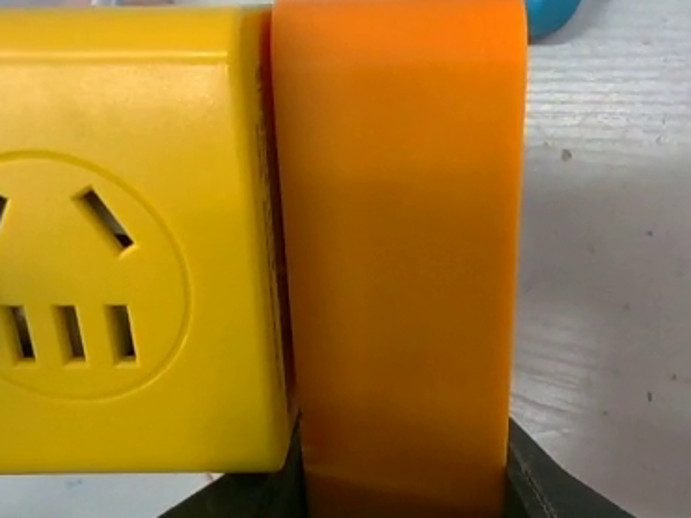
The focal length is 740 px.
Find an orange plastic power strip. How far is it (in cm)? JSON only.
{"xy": [399, 90], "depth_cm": 8.7}
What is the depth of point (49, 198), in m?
0.082
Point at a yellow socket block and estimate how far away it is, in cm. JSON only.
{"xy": [67, 161], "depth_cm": 8.1}
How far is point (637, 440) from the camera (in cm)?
19.3
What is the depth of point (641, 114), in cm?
18.4
